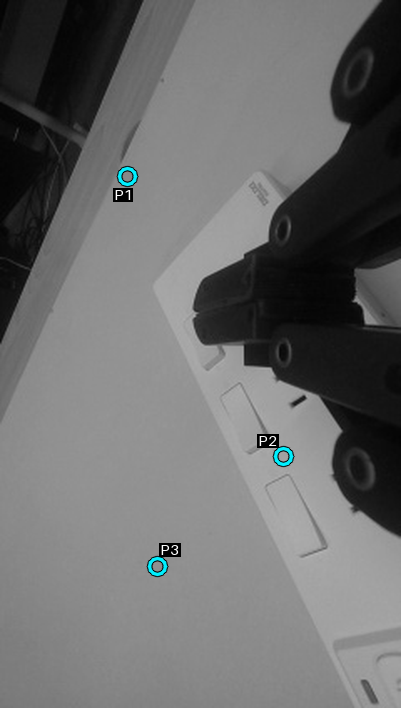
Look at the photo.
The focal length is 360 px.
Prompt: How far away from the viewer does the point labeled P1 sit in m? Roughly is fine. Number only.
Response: 0.27

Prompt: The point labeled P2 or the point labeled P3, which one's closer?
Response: point labeled P2

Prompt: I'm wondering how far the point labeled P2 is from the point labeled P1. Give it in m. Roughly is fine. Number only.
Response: 0.23

